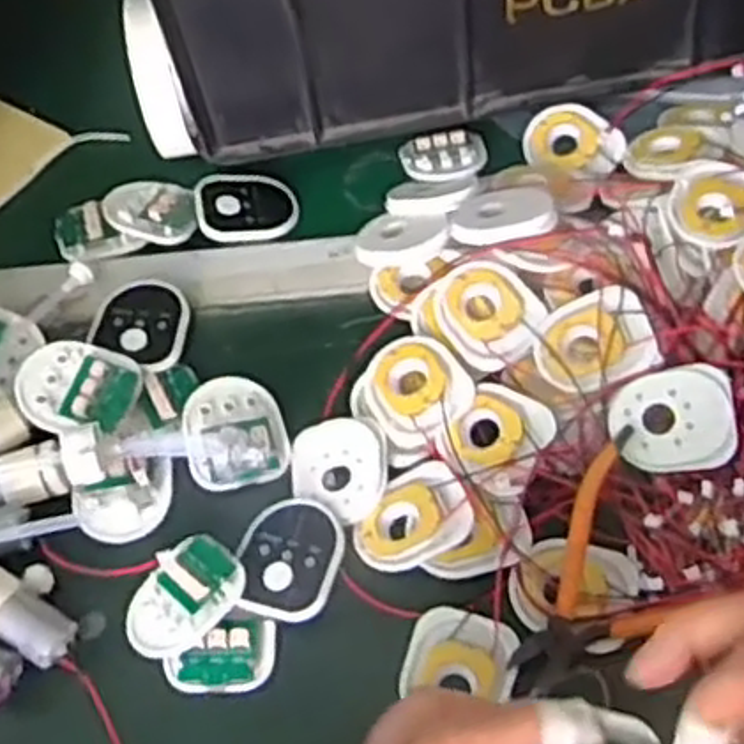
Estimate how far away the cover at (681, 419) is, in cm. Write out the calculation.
Edges: (607, 419), (737, 419)
True size ≈ 6.2 cm
Size in pixels = 737 − 607 = 130 px
Focal length ≈ 1060 px
Distance from the camera = focal length × true size ÷ size in pixels = 1060 × 6.2 ÷ 130 = 50.6 cm
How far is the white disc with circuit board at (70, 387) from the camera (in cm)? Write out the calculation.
Edges: (13, 387), (143, 387)
True size ≈ 6.7 cm
Size in pixels = 143 − 13 = 130 px
Distance from the camera = focal length × true size ÷ size in pixels = 1060 × 6.7 ÷ 130 = 54.6 cm
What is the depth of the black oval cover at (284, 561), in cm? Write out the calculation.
Edges: (290, 498), (290, 623)
True size ≈ 5.9 cm
Size in pixels = 623 − 498 = 125 px
Distance from the camera = focal length × true size ÷ size in pixels = 1060 × 5.9 ÷ 125 = 50.0 cm
